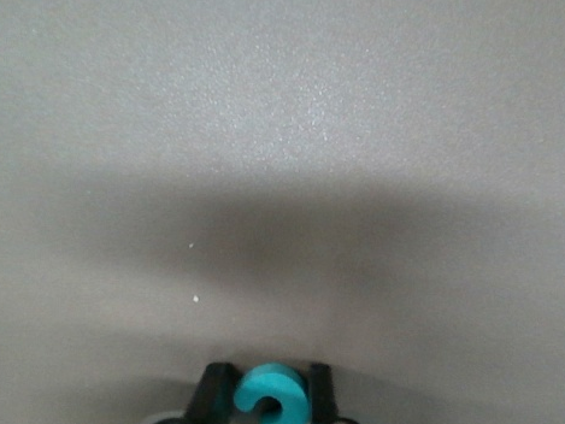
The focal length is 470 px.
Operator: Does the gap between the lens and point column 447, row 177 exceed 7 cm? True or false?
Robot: True.
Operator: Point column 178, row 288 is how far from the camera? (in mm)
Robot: Roughly 153 mm.
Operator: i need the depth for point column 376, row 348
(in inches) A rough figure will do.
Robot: Roughly 6 in.
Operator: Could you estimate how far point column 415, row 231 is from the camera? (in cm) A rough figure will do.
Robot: Roughly 15 cm.
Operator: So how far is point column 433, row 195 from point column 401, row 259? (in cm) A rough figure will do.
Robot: Roughly 2 cm.
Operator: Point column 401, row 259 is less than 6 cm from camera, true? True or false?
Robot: False.
